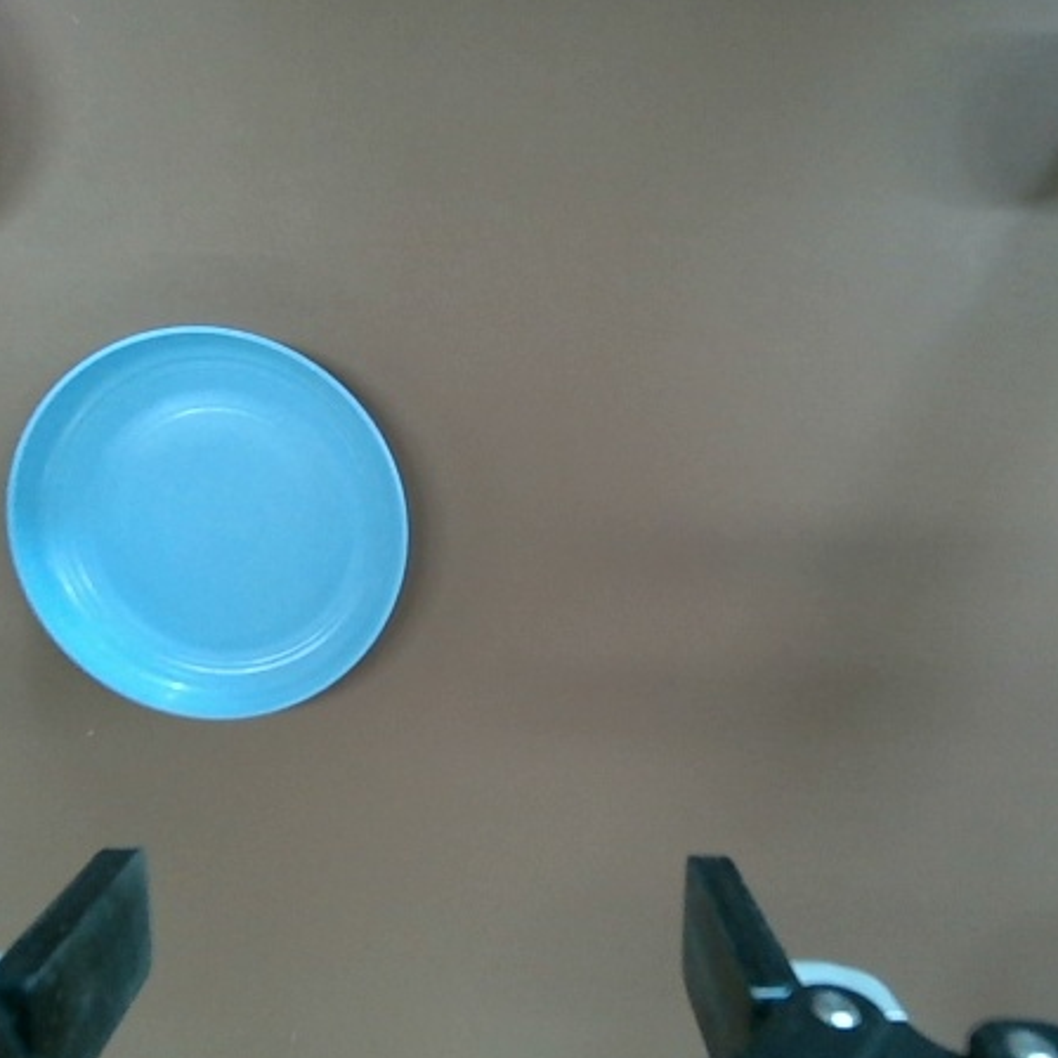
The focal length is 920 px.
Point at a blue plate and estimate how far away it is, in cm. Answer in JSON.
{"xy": [209, 504], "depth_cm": 46.7}
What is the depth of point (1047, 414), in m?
0.466
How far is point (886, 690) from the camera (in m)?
0.495
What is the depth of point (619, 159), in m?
0.439
